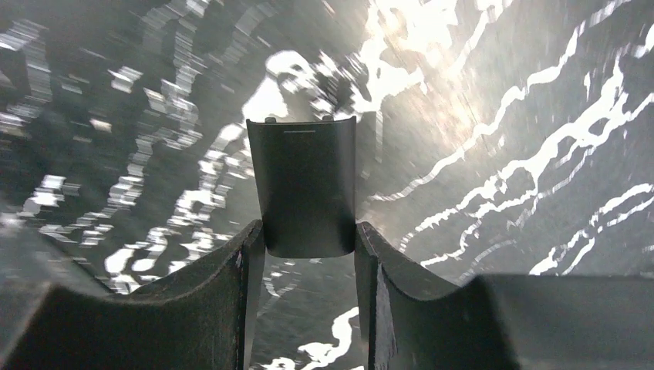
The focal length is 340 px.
**Under 40 cm from the camera, the point at 374,127? Yes or no?**
Yes

**Camera-wise, the point at 60,82 or the point at 201,259, which is closer?**
The point at 201,259 is in front.

**What's the depth to the point at 141,55?**
Around 18.9 cm.

**I'd like to know the distance between the point at 598,121 and the point at 69,164.**
Roughly 31.8 cm.

